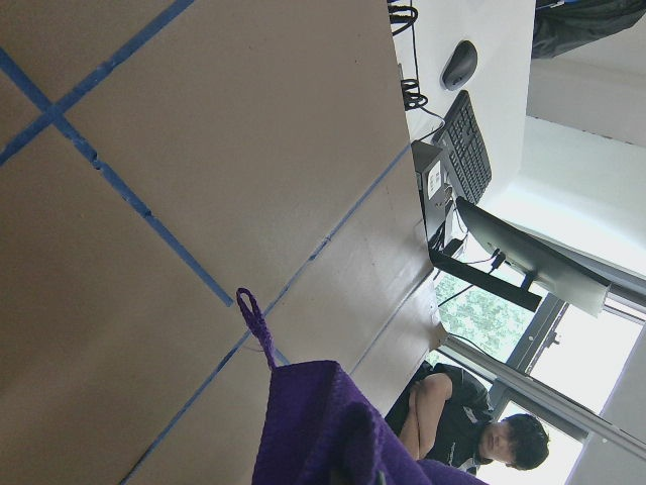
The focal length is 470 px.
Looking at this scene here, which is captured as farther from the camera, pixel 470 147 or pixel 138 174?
pixel 470 147

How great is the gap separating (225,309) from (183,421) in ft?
0.561

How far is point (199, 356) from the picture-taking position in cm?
60.5

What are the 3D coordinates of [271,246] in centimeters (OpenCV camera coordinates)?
(-7.0, 0.1, 62.3)

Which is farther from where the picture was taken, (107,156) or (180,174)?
(180,174)

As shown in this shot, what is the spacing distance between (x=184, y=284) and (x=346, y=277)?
35.1 centimetres

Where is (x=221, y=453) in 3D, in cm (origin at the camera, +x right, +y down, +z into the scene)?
(-16.2, 33.0, 74.6)

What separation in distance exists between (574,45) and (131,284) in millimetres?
1544

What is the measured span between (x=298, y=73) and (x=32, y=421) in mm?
453

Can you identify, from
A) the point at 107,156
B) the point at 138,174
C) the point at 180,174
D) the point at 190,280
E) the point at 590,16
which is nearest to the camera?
the point at 107,156

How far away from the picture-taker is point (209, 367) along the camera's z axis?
0.631 meters

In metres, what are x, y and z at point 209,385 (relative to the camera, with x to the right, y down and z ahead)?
(-0.157, 0.193, 0.647)

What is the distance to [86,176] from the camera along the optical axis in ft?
1.298

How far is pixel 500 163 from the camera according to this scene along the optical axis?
149.8 cm

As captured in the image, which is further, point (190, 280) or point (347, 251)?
point (347, 251)

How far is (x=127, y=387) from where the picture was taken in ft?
1.744

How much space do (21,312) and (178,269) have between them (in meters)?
0.155

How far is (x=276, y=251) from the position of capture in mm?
638

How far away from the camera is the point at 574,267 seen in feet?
2.758

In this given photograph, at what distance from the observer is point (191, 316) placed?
0.563 meters

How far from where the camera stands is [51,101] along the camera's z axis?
351 mm

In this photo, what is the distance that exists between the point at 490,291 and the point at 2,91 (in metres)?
1.038

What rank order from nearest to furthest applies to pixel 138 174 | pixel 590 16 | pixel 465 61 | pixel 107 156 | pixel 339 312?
pixel 107 156 < pixel 138 174 < pixel 339 312 < pixel 465 61 < pixel 590 16
